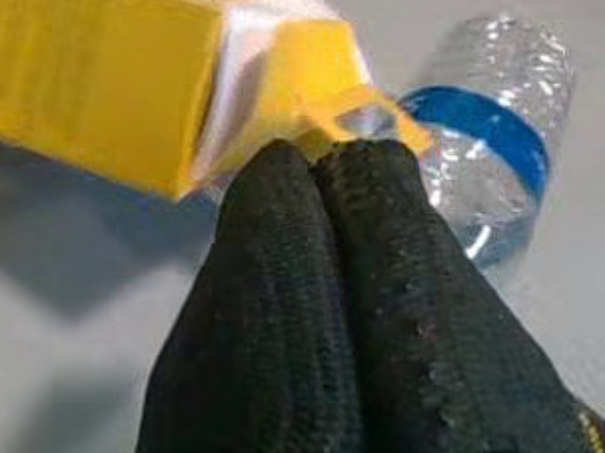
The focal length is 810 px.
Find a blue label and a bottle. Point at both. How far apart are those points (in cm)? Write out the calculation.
Blue label: pixel (450, 106), depth ≈ 22.7 cm
Bottle: pixel (494, 96), depth ≈ 23.6 cm
Offset in the image plane ≈ 1.5 cm
Depth offset = 23.6 - 22.7 = 0.9 cm
Straight-line distance = √(offset in the image plane² + depth offset²) = √(1.5² + 0.9²) = 1.7 cm
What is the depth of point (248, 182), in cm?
8.7
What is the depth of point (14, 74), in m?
0.139
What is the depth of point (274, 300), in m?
0.065
